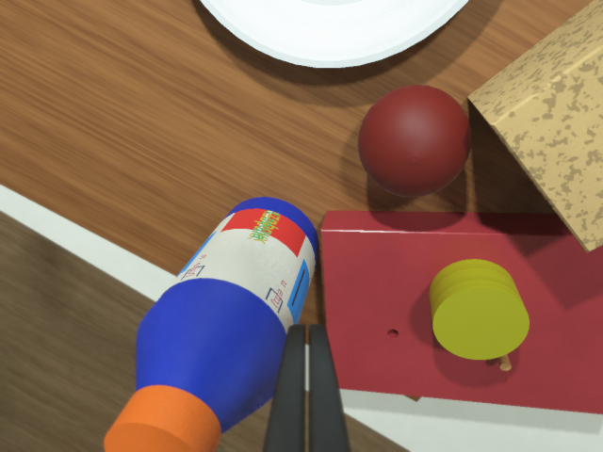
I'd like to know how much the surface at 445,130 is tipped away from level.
37 deg.
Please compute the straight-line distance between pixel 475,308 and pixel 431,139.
7.2cm.
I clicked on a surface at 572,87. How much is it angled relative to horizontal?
0 deg.
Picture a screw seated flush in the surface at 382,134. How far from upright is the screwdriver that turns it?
39 deg.
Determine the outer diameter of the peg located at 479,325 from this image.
3.7cm.
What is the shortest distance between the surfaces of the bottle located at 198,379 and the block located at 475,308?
0.5cm.
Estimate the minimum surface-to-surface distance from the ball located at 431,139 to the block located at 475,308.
1.8cm.
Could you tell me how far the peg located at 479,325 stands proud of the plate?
2.2cm.
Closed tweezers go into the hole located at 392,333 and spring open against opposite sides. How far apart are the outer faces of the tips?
0.6cm.
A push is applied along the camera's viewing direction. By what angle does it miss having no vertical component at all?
61 deg.
